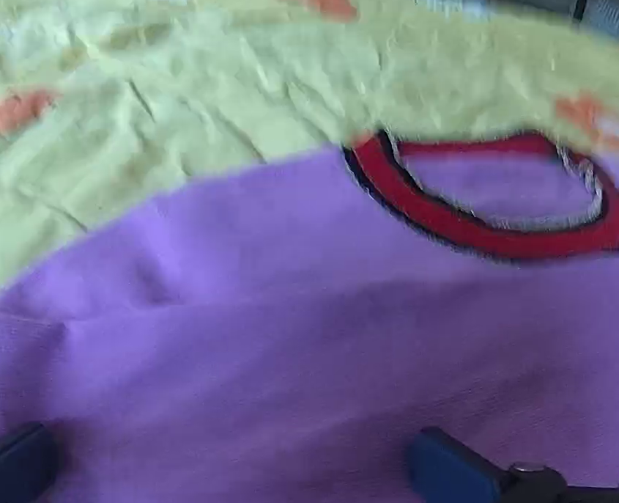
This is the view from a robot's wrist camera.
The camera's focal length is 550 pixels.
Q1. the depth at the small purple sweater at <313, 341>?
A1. about 166mm

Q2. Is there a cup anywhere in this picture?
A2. No, no cup.

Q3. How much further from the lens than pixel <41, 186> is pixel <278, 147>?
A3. about 48mm

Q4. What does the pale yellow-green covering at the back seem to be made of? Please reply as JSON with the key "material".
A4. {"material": "fabric"}

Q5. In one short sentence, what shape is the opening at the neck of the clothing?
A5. The neck opening is a rounded oval.

